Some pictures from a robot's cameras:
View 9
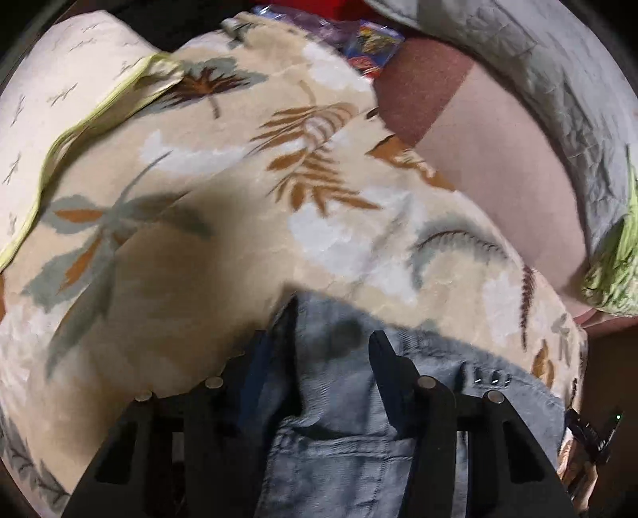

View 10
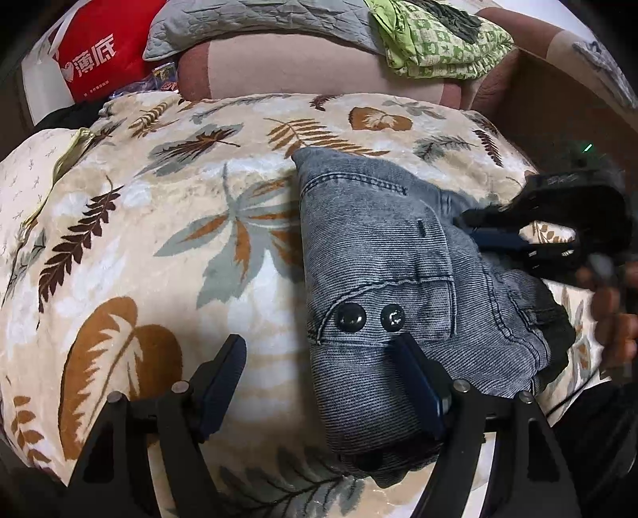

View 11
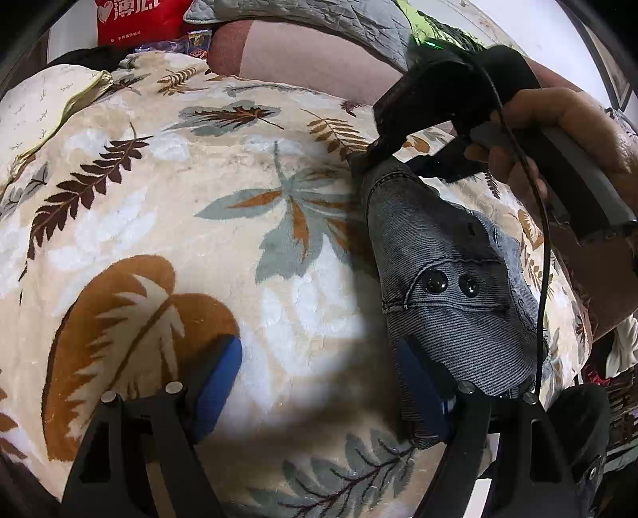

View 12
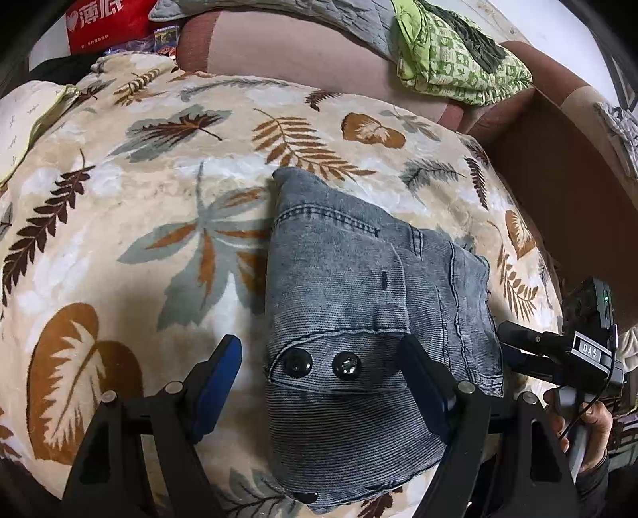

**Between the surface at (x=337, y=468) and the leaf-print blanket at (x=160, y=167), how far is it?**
285 millimetres

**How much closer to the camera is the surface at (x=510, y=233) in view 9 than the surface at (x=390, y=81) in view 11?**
156 millimetres

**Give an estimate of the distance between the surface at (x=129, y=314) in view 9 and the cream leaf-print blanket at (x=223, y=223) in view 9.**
70 millimetres

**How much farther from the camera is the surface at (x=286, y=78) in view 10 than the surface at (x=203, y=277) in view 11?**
312 millimetres

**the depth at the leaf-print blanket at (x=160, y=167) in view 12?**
197 millimetres

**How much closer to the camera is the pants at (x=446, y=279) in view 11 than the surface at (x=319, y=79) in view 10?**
342 millimetres

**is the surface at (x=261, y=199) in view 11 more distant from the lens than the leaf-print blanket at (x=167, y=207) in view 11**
Yep

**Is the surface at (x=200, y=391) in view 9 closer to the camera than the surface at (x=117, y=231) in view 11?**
Yep

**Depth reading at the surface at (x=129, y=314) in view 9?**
81 millimetres

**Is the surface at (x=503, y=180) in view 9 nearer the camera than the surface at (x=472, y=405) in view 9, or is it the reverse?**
The surface at (x=472, y=405) in view 9

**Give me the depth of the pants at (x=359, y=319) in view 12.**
128 millimetres

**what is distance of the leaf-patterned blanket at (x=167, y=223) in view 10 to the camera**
195 millimetres

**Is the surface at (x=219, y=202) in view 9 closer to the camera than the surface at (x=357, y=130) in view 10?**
Yep

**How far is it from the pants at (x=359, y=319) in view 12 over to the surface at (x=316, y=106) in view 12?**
391 millimetres

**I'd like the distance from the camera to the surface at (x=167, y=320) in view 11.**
115 millimetres

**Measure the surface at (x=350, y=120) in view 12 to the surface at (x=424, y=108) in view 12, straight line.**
332 millimetres

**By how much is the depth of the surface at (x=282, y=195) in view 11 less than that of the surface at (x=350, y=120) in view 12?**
165 millimetres

